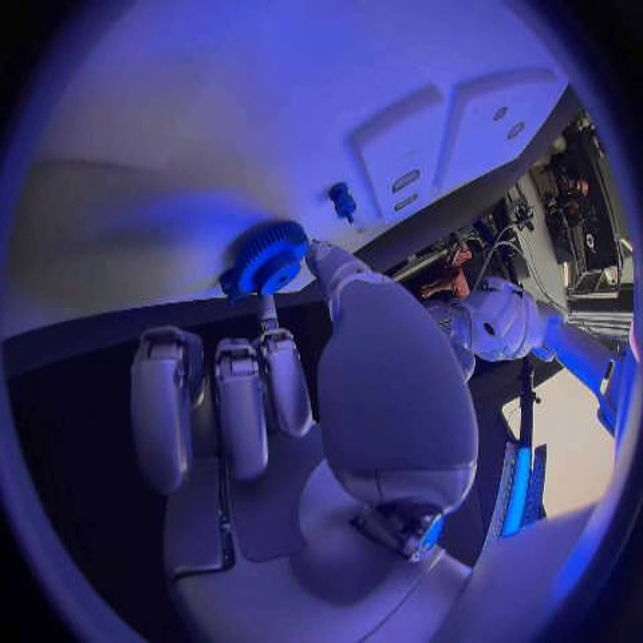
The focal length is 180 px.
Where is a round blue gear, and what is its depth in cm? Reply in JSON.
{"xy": [271, 260], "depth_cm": 11.8}
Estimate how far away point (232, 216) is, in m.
0.09
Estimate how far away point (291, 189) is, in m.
0.09
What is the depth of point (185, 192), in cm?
5.7
